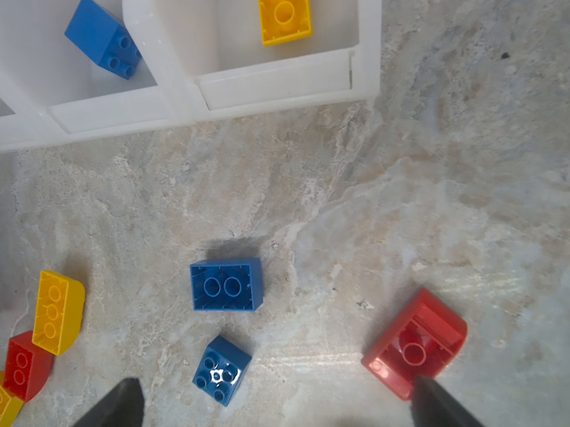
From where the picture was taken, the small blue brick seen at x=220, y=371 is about 23.0 centimetres away.
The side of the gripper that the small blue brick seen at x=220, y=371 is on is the left.
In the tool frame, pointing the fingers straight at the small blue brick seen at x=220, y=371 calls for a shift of 4.0 centimetres to the left and 11.1 centimetres down.
